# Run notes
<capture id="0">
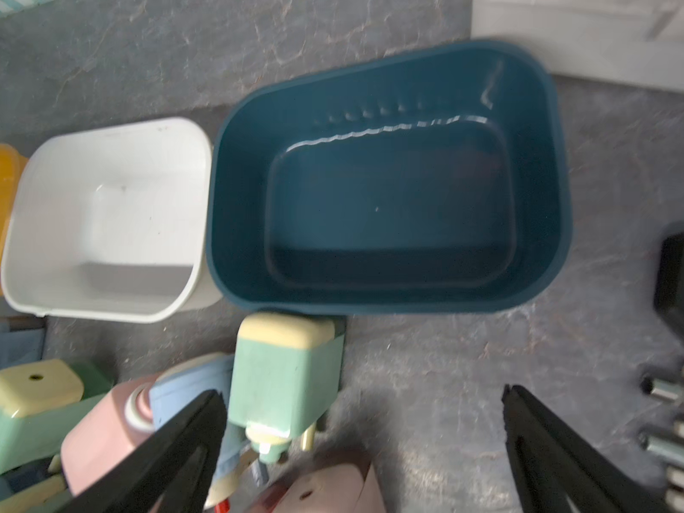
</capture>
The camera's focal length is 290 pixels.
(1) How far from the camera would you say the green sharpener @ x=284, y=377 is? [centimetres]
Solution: 17.9 centimeters
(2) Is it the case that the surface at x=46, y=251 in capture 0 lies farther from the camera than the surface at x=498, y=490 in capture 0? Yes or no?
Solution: yes
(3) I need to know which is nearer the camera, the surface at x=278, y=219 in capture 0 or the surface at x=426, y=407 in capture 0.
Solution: the surface at x=426, y=407 in capture 0
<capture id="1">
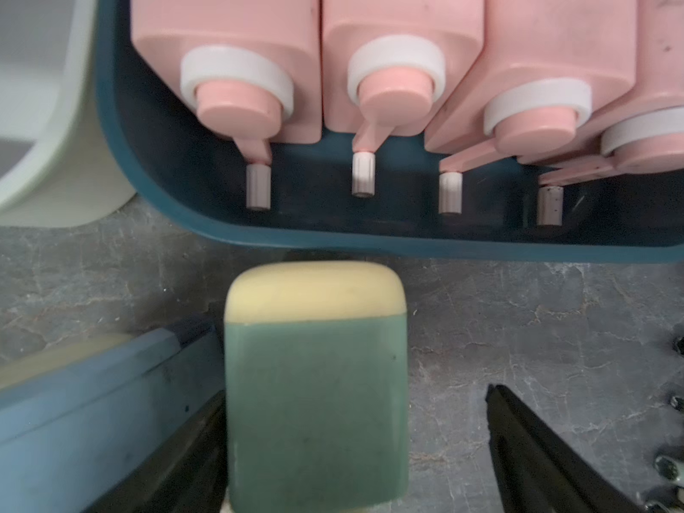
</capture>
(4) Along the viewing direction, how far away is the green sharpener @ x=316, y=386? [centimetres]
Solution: 8.0 centimeters
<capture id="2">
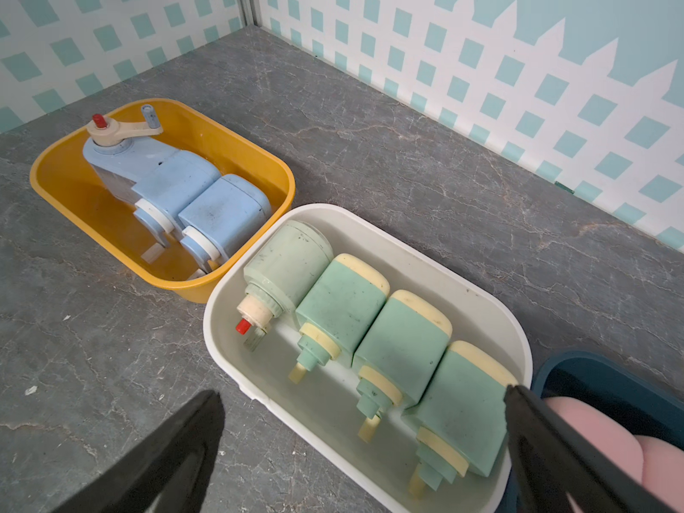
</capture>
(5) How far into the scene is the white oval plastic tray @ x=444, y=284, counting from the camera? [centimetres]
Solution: 25.7 centimeters
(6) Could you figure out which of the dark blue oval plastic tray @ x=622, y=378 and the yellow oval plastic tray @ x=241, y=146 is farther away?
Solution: the yellow oval plastic tray
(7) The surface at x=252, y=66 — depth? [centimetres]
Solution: 51.3 centimeters
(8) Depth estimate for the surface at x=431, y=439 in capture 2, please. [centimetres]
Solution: 18.4 centimeters
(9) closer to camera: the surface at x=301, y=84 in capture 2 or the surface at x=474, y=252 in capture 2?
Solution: the surface at x=474, y=252 in capture 2
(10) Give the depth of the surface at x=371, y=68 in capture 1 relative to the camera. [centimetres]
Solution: 9.0 centimeters
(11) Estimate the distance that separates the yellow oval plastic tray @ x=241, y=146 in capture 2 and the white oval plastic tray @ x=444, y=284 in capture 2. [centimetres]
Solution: 25.8 centimeters
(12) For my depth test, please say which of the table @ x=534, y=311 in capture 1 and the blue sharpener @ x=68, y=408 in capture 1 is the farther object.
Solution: the table
